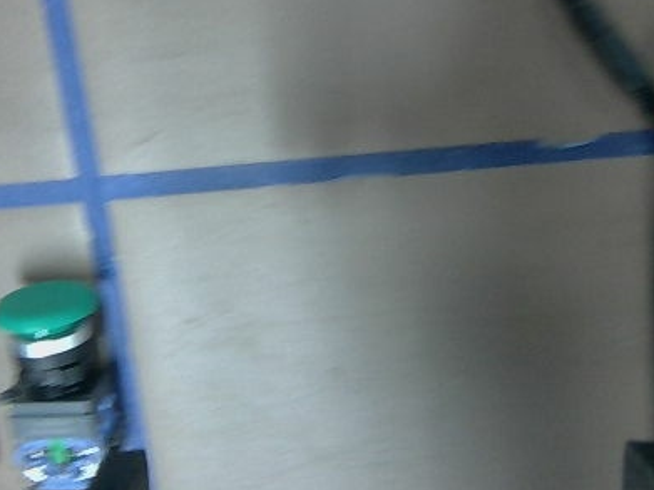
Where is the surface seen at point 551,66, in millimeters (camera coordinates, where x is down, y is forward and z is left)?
(-63, 270, -79)

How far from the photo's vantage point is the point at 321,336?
0.987ft

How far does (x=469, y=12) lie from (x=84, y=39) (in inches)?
5.35

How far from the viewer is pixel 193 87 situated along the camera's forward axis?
0.900ft

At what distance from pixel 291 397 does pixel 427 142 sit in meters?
0.112

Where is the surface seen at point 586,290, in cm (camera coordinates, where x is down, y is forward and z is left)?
(1.7, 29.4, -9.7)

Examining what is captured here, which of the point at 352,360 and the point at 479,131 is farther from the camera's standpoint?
the point at 352,360

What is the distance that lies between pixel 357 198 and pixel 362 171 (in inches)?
0.40

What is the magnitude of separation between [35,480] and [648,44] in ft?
0.926

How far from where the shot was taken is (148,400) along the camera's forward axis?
309mm

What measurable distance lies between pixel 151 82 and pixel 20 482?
171 millimetres

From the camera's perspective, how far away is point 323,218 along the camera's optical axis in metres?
0.287

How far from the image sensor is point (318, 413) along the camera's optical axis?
31.0 centimetres

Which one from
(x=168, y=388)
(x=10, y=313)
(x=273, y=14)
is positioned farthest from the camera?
(x=168, y=388)

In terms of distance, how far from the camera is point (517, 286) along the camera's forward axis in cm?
29.4

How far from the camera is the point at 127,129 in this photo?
279 millimetres

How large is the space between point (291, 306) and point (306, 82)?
8.5 centimetres

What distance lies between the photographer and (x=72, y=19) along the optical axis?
0.879ft

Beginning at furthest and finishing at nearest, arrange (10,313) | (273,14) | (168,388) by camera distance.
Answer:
1. (168,388)
2. (10,313)
3. (273,14)

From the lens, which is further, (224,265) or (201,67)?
(224,265)

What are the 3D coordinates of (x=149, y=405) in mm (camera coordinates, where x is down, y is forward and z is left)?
(63, 309, 70)

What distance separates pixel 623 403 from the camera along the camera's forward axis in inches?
12.04

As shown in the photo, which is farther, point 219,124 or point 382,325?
point 382,325
